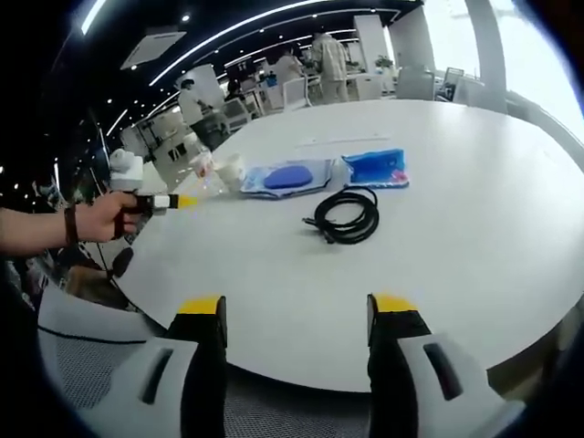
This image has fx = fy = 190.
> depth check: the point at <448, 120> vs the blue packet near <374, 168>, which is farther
The point at <448, 120> sits farther back.
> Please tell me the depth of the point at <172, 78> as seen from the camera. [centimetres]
That's 357.4 centimetres.
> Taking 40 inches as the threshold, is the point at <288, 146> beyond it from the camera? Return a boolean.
false
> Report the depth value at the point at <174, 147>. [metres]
That's 4.265 metres.
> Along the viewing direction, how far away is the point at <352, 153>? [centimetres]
Maybe 45.0 centimetres.
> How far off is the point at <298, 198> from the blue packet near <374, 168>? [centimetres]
Roughly 16.0 centimetres in a straight line.
